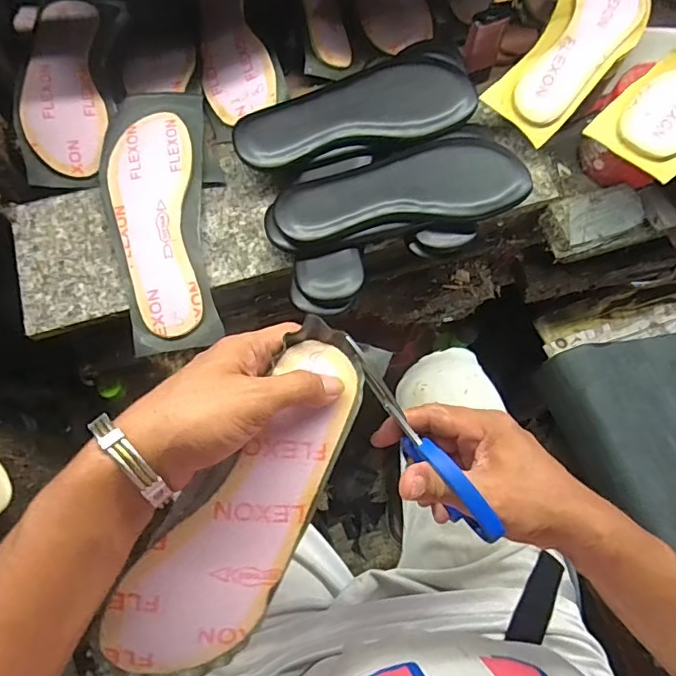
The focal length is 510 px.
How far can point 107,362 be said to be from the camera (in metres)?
0.580

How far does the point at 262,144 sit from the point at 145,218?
0.460 ft

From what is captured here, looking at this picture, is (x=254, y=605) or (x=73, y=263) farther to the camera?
(x=73, y=263)

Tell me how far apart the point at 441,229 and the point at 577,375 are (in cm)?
29.6

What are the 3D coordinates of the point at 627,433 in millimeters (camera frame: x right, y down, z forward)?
(359, 119, 637)

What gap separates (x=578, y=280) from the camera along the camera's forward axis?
2.123 ft

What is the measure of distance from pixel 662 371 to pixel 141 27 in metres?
0.789

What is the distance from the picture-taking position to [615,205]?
22.26 inches

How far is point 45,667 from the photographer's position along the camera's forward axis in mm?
266

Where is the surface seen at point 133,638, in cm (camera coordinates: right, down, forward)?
(-13.1, 19.2, 32.7)

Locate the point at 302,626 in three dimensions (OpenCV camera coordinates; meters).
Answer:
(-0.034, 0.279, 0.496)

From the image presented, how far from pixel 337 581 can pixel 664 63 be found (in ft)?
2.215

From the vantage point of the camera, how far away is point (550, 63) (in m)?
0.527

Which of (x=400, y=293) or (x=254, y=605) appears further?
(x=400, y=293)

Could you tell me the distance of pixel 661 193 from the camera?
0.579 meters

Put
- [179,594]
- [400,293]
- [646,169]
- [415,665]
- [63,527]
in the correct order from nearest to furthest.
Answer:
[63,527] < [179,594] < [415,665] < [646,169] < [400,293]

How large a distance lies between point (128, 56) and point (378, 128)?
1.055 ft

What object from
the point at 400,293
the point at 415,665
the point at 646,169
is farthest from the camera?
the point at 400,293

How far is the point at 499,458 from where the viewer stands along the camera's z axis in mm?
349

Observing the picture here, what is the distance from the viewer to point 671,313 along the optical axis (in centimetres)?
70.8

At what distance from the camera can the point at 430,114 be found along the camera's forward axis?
1.712ft

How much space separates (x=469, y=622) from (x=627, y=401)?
34.9 cm

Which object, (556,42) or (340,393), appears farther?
(556,42)
